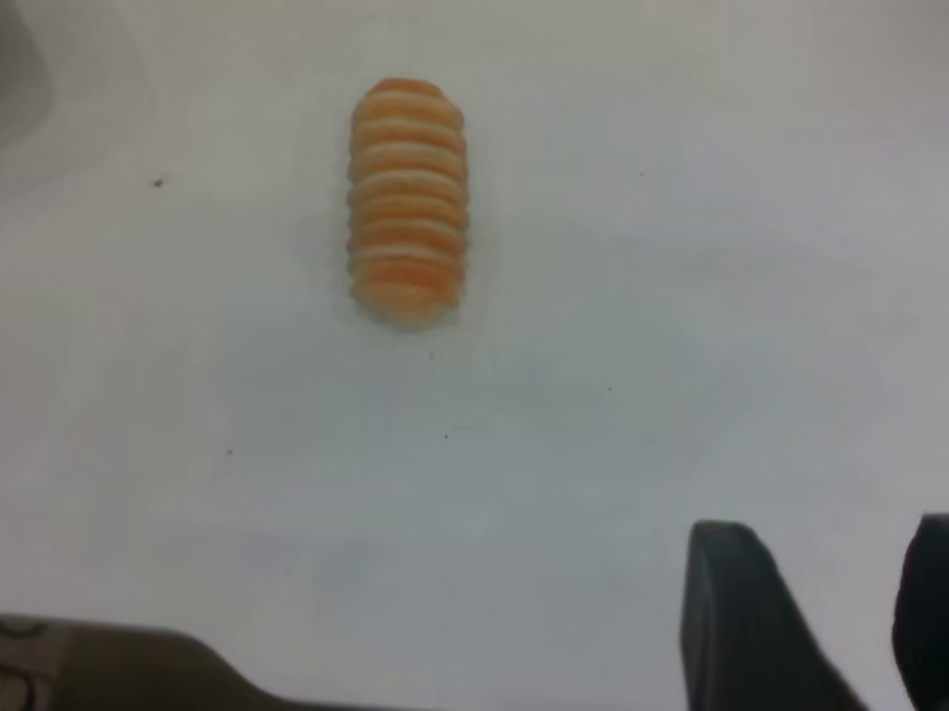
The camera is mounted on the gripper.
| gripper opening for the bread | 60 mm |
| the bread estimated length | 139 mm |
| range to the bread | 472 mm |
